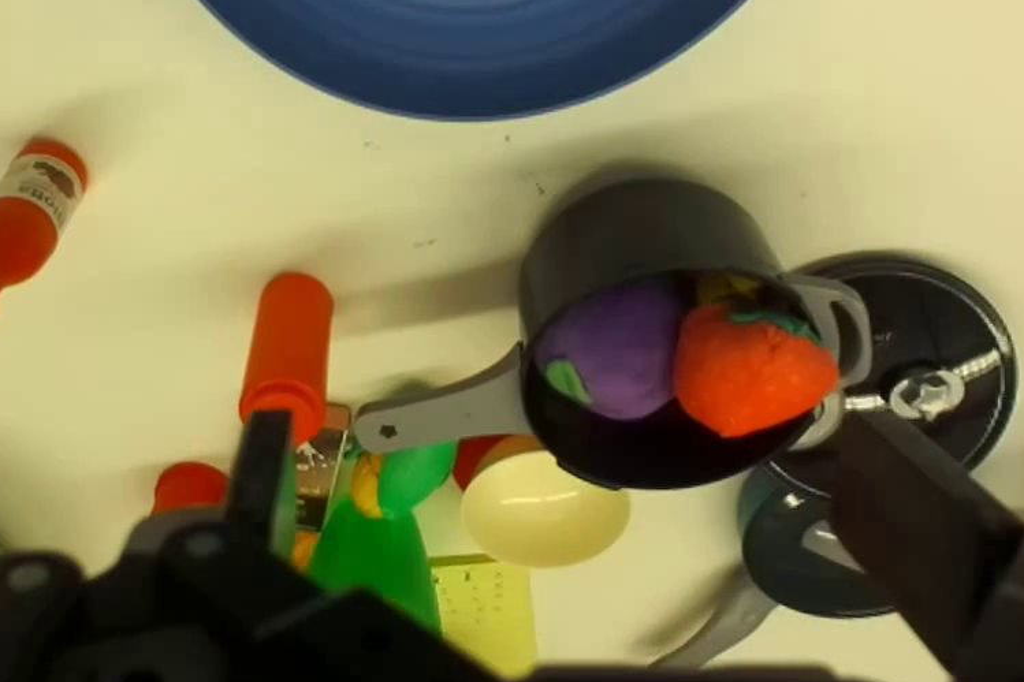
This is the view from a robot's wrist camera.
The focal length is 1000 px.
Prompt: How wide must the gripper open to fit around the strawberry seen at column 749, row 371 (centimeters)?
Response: 5.3

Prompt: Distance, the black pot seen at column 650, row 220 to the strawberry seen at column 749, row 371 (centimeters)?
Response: 6.9

